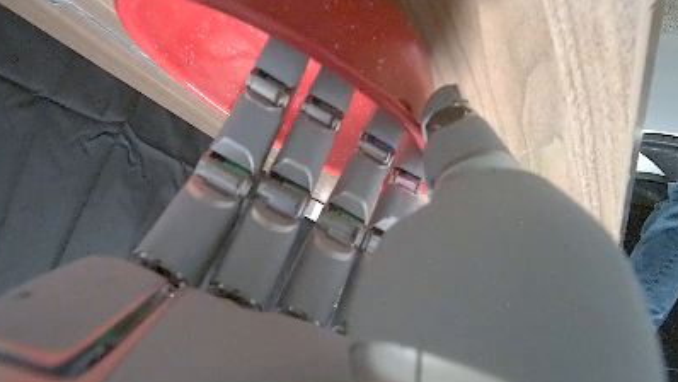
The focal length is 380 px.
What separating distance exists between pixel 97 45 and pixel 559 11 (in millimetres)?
547

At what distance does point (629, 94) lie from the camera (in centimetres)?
15.5

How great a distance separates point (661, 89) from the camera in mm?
1153

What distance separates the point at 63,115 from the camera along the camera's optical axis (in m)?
0.628

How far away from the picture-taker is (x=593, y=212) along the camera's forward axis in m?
0.272

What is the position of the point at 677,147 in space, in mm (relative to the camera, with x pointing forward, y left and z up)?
(1105, -975, 111)

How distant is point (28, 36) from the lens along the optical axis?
0.579 meters

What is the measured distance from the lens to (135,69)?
0.539m

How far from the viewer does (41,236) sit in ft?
2.086

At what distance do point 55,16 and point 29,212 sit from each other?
1.035 feet

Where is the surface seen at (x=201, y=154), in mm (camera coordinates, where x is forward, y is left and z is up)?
(807, 290, 68)

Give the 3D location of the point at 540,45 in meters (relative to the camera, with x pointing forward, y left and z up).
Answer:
(0.152, -0.079, 0.052)

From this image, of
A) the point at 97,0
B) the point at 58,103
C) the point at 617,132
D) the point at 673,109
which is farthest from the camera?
the point at 673,109

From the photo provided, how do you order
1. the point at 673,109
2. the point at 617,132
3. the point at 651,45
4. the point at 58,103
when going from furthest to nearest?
the point at 673,109
the point at 58,103
the point at 617,132
the point at 651,45

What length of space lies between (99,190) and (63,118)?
0.123 metres

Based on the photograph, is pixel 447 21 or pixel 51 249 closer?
pixel 447 21

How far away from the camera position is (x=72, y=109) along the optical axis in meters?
0.635

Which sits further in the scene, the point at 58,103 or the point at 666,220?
the point at 666,220

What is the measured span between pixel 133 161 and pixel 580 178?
0.719 meters

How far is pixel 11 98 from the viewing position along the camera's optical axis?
57.8 centimetres

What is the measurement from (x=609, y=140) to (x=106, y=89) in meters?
0.725

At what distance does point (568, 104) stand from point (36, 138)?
727 millimetres

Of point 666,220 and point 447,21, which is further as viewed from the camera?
point 666,220
